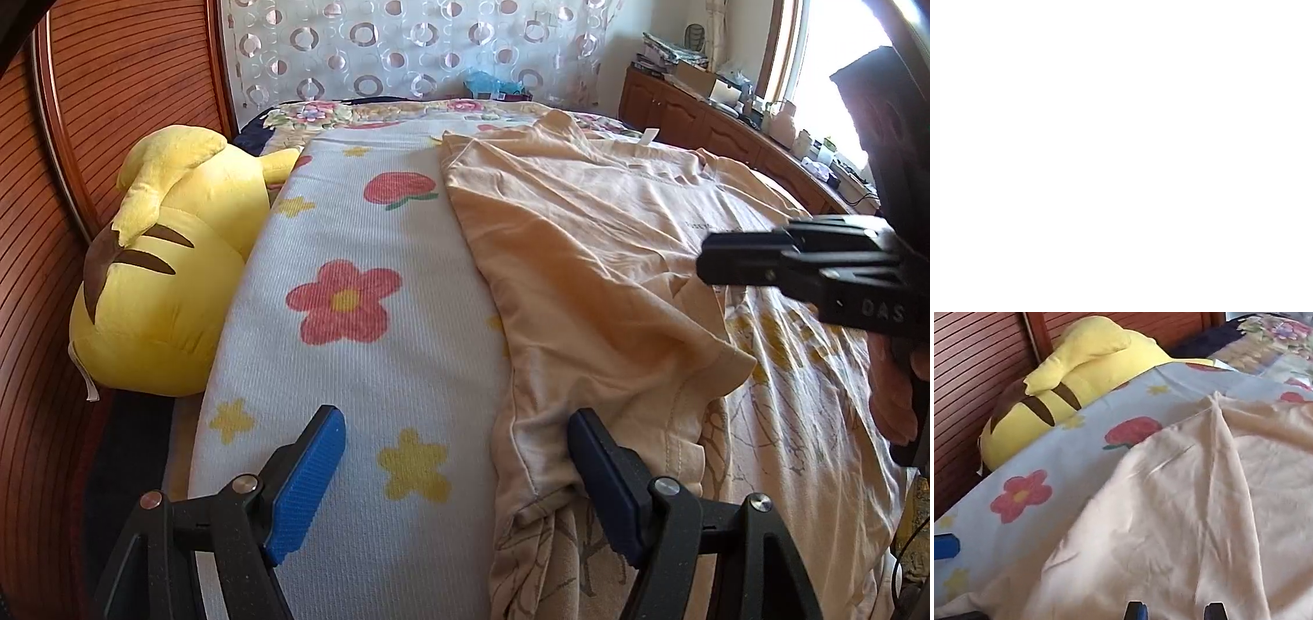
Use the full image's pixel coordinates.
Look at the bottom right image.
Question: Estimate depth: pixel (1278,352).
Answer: Approximately 942 mm

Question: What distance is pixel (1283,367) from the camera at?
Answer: Approximately 858 mm

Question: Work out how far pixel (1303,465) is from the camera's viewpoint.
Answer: Approximately 170 mm

